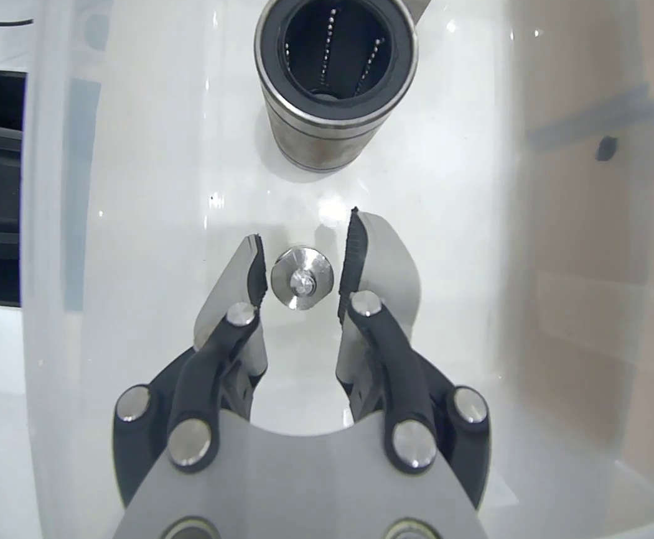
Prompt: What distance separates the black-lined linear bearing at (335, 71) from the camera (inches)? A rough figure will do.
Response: about 5in

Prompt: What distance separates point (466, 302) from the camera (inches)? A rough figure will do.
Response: about 7in

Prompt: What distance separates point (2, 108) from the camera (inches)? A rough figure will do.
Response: about 15in

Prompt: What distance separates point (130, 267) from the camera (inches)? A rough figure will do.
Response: about 6in

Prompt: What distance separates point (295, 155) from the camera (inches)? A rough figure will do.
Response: about 5in

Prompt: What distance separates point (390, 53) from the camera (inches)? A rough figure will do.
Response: about 3in

